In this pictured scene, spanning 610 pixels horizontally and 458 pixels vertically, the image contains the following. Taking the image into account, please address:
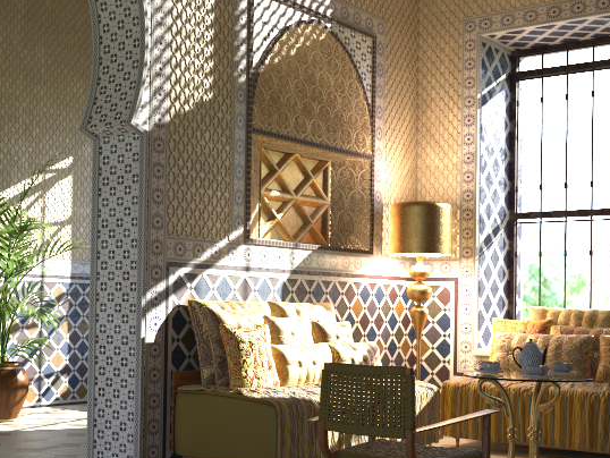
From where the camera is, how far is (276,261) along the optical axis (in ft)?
35.1

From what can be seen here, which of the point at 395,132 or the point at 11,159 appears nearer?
the point at 395,132

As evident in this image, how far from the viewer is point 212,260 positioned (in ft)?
32.3

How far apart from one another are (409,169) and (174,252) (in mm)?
4598

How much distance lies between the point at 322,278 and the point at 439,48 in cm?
370

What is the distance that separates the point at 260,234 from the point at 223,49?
2.03 metres

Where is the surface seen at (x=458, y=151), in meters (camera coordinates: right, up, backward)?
(1.93, 0.97, -12.89)

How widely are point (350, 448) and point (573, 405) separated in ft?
15.7

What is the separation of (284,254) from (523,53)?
484 centimetres

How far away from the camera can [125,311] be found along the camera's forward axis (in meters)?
9.13

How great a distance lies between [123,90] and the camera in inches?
364

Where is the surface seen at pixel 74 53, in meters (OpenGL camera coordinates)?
(-3.49, 2.64, -15.17)

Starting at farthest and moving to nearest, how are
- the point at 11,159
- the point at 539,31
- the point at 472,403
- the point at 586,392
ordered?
the point at 11,159 > the point at 539,31 > the point at 472,403 > the point at 586,392

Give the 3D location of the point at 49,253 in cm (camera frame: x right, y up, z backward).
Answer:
(-339, -32, -1316)

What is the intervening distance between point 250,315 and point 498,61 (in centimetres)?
558

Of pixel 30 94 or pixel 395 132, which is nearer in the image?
pixel 395 132

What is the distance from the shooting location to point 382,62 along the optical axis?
1260 cm

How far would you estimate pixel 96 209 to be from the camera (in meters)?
9.41

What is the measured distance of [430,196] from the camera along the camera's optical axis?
1308cm

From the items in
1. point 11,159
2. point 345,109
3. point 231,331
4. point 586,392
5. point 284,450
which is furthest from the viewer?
point 11,159

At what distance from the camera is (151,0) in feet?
30.5

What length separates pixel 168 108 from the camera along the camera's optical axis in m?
9.42

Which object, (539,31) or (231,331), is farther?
(539,31)
